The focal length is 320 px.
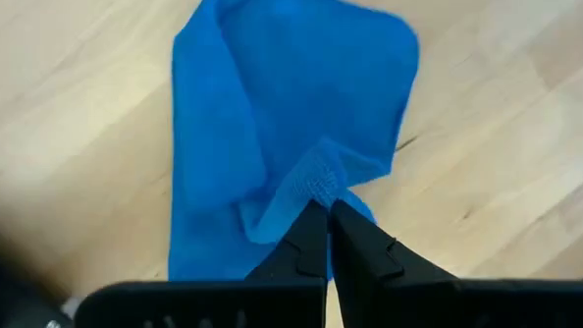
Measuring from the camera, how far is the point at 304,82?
0.219 metres

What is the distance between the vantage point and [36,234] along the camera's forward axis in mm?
218

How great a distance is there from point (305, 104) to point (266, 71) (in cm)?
3.5

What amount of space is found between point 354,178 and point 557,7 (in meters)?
0.202

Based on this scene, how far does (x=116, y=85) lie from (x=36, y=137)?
0.202ft

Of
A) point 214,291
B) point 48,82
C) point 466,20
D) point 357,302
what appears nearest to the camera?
point 214,291

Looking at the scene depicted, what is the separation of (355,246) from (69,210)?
223mm

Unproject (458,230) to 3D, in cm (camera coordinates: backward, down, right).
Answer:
(-26.5, 5.6, 14.1)

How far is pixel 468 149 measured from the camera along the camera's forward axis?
251mm

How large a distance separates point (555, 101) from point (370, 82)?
0.523 ft

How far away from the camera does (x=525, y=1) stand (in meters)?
0.232

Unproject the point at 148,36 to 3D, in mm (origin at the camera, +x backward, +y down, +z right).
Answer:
(-202, -81, -91)

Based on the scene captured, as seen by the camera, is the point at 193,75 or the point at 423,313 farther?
the point at 193,75

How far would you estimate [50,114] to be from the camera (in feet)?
0.668

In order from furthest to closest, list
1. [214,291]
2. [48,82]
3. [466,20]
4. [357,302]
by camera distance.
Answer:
[466,20]
[48,82]
[357,302]
[214,291]

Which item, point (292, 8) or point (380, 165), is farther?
point (380, 165)

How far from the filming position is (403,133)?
0.789ft

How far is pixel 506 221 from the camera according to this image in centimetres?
27.0

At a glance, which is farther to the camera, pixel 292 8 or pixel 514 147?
pixel 514 147

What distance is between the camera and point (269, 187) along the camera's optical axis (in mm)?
227

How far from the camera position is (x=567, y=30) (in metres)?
0.242

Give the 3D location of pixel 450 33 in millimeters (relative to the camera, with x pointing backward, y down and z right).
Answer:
(-229, -95, 116)

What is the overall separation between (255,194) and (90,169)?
0.112m
